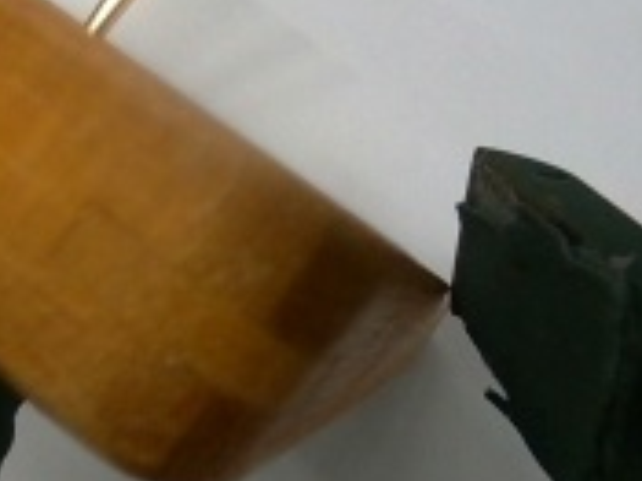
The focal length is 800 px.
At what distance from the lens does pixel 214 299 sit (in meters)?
0.055

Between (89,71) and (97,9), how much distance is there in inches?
5.33

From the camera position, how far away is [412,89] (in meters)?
0.200

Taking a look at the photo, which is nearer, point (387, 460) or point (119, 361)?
point (119, 361)

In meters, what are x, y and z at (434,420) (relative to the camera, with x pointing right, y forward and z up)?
(0.020, 0.156, -0.033)

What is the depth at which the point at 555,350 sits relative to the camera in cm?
8.7

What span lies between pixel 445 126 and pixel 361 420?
0.076 metres

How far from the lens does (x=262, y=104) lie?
18.9 cm

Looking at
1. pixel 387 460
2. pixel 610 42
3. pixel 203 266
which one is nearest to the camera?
pixel 203 266

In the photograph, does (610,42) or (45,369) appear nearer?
(45,369)

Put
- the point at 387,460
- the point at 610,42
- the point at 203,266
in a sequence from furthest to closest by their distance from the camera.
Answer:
the point at 610,42 > the point at 387,460 > the point at 203,266

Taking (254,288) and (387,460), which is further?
(387,460)

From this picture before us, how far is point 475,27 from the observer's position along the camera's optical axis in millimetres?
215

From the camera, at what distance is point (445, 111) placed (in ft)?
0.648

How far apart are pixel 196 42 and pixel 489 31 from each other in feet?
0.251

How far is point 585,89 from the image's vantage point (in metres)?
0.208

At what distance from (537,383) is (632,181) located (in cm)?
11.7

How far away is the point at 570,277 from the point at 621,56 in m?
0.151

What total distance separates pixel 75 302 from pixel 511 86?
16.8cm

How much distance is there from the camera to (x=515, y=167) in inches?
3.91

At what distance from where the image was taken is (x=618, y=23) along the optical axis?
22.4 centimetres

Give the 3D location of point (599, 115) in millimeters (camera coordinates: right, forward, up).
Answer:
(65, 205, 31)

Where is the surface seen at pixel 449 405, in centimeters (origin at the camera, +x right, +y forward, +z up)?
(2.3, 15.8, -3.0)
